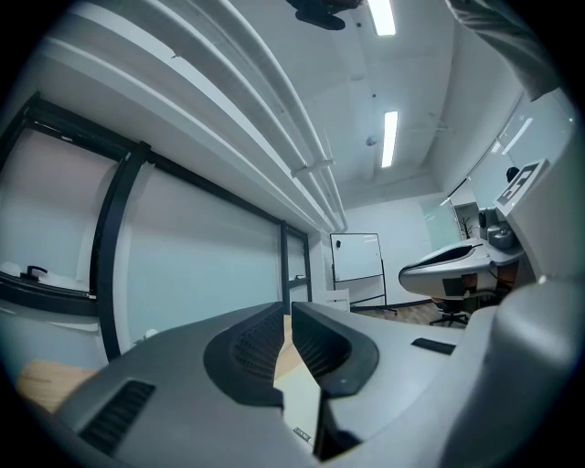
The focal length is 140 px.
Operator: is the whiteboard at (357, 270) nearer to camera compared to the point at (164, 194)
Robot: no
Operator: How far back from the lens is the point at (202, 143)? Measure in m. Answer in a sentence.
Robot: The range from the camera to the point at (202, 143) is 0.614 m.
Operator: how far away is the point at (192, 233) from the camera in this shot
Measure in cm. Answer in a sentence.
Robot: From the viewpoint of this photo, the point at (192, 233) is 83.7 cm away.
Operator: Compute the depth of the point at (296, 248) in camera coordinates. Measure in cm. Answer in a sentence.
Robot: The camera sees the point at (296, 248) at a depth of 226.8 cm.
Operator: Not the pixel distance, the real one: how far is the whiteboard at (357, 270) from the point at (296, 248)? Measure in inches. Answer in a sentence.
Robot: As the crow flies, the whiteboard at (357, 270) to the point at (296, 248) is 48.4 in.
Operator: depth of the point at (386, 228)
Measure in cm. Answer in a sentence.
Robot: From where the picture was taken, the point at (386, 228) is about 278.5 cm away.
